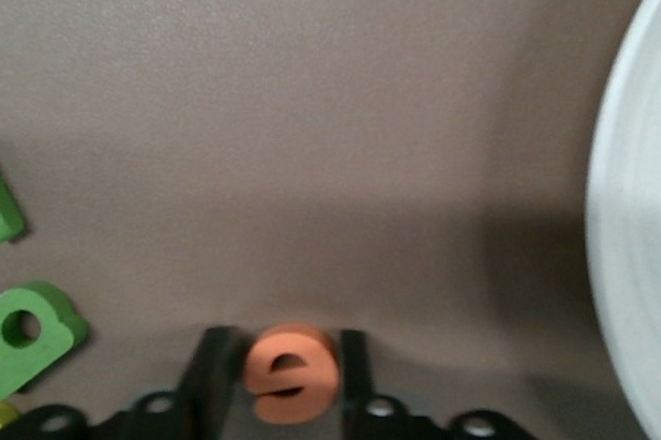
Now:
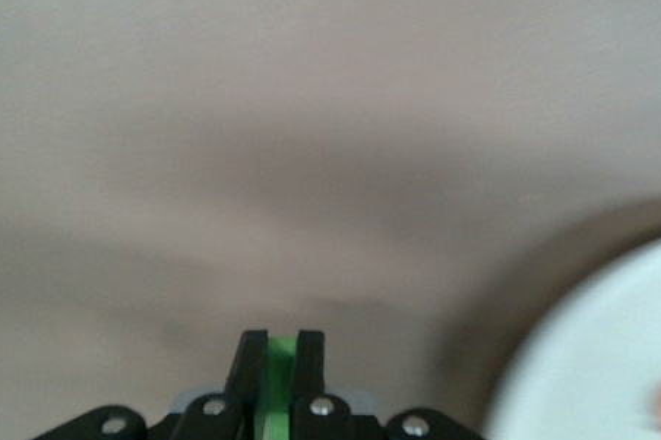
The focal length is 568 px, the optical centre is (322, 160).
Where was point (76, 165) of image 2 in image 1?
out of view
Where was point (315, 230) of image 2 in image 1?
out of view
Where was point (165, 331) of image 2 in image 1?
[94, 120]
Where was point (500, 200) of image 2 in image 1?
out of view
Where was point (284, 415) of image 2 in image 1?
on the gripper
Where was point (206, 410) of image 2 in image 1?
on the gripper
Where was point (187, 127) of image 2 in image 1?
out of view
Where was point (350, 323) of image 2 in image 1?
[340, 80]
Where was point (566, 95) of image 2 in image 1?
out of view
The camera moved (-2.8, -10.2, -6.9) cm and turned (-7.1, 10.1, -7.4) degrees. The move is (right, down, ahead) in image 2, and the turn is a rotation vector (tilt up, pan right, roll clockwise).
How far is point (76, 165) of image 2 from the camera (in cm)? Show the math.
In image 1: out of view, so can't triangulate
Depth ≈ 19.3 cm
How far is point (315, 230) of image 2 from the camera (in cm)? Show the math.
In image 1: out of view, so can't triangulate
Depth ≈ 20.5 cm
